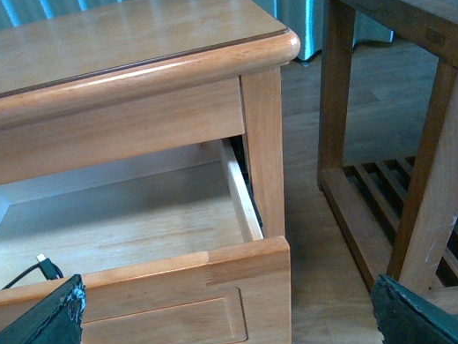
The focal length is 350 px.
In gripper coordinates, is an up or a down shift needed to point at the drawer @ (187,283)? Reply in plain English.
It's down in the gripper's frame.
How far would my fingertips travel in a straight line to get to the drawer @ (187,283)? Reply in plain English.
Something like 157 mm.
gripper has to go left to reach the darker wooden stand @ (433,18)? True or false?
False.
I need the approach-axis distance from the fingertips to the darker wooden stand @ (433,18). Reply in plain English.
Still 313 mm.
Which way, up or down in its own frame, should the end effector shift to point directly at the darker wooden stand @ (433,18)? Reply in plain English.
Move up.
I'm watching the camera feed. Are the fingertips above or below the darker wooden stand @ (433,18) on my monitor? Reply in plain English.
In the picture, the fingertips are below the darker wooden stand @ (433,18).
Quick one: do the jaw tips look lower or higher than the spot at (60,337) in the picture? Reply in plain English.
The jaw tips are higher in the picture.
